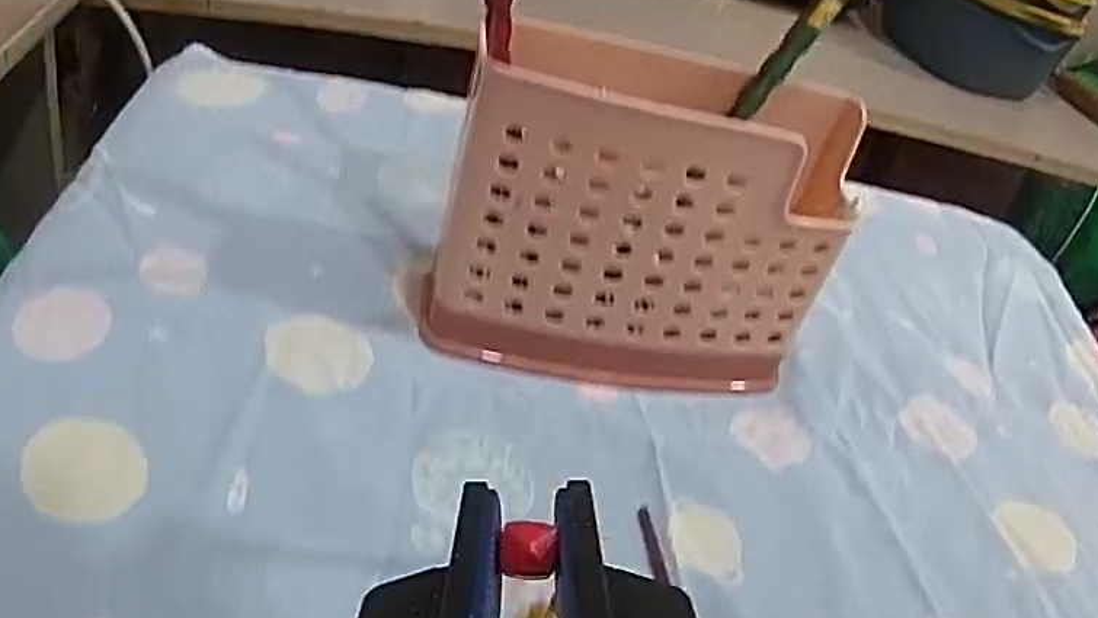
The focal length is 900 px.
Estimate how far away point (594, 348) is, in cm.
41.8
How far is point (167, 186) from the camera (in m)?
0.465
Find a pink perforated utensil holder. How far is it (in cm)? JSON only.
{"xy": [642, 233], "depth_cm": 38.0}
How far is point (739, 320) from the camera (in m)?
0.418
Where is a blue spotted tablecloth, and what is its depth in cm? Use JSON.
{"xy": [176, 436], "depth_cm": 34.1}
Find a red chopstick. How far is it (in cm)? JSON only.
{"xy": [528, 548], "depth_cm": 12.3}
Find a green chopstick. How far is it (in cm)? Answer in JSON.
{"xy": [794, 44], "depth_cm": 39.0}
